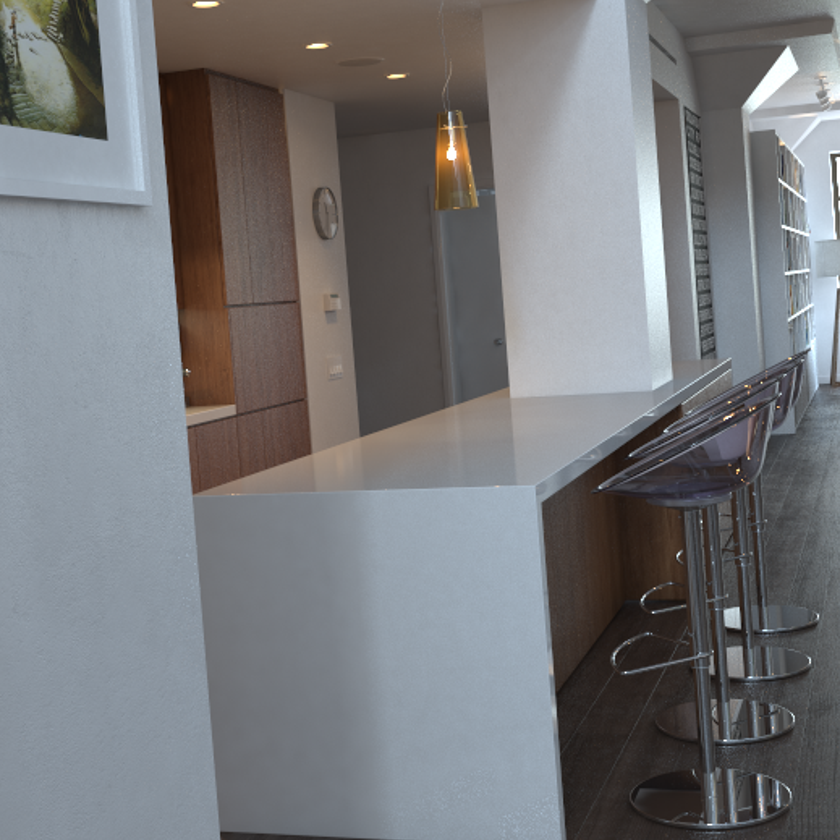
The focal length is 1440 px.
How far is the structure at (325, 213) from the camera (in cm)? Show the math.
Edge pixels: (322, 186), (328, 240)
Real size ~ 30.8 cm
Size in pixels = sqrt((328 - 322)**2 + (240 - 186)**2) = 54 px
Depth = focal length * real size / size in pixels = 1440 * 30.8 / 54 = 821.3 cm
